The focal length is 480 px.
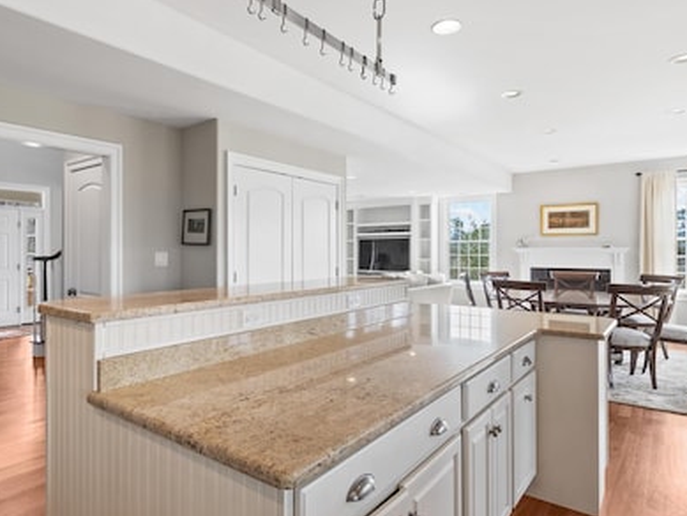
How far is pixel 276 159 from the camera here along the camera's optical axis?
13.7ft

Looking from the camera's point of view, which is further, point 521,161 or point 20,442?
point 521,161

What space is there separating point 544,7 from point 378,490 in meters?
2.60

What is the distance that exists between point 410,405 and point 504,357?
3.04 ft

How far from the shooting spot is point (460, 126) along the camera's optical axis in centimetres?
506

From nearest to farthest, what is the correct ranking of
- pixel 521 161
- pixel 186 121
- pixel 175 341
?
pixel 175 341 < pixel 186 121 < pixel 521 161

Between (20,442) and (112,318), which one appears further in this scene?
(20,442)

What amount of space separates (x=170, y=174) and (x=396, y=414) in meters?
3.22

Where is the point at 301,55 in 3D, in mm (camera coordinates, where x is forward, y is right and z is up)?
(3120, -295, 1337)

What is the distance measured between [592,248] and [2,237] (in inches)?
363

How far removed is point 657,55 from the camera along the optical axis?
3340mm

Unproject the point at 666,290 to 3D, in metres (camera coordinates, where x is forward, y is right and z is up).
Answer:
(4.27, 2.67, -0.27)

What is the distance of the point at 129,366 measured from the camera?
1.36 meters

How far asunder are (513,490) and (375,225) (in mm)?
7749

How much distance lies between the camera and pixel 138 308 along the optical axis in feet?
4.54

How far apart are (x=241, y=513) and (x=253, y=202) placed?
3219 millimetres

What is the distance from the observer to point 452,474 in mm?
1594

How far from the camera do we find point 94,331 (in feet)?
4.17

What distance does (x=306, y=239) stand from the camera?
4653mm

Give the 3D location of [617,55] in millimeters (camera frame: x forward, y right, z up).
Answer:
(3329, 1797, 1349)

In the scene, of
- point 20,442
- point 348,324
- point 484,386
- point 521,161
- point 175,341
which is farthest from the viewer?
point 521,161

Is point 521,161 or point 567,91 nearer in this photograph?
point 567,91

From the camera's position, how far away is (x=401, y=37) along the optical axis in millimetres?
2945
